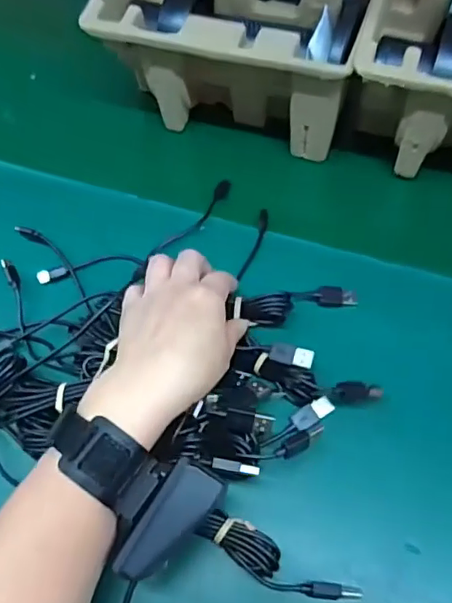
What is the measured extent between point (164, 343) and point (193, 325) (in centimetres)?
2.0

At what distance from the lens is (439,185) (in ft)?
1.630

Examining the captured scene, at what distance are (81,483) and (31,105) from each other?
2558mm

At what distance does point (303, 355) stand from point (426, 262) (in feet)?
0.619

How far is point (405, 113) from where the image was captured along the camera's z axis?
1.443 feet

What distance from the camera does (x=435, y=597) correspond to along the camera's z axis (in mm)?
333

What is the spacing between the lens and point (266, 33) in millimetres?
438

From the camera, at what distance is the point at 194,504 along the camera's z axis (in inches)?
11.46

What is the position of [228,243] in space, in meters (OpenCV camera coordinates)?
(0.002, -0.048, 0.461)

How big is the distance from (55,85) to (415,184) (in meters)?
2.380

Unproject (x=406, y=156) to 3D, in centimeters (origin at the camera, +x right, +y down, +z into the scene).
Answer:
(15.2, -12.2, 47.5)

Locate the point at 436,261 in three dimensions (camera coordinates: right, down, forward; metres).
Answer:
(0.190, -0.036, 0.505)

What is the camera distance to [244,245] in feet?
1.508

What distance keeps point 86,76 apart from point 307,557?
8.470ft

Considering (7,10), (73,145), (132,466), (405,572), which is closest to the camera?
(132,466)

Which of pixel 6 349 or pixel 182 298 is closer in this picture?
pixel 182 298

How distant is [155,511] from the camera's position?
0.940 feet

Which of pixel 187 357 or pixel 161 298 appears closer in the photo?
pixel 187 357

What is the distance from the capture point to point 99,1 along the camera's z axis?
1.521ft

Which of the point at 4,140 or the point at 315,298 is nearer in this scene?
the point at 315,298

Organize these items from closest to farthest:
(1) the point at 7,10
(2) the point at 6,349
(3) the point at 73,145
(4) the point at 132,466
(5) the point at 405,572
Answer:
(4) the point at 132,466, (5) the point at 405,572, (2) the point at 6,349, (1) the point at 7,10, (3) the point at 73,145

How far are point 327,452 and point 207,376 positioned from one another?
0.399 ft

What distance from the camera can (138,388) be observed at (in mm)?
299
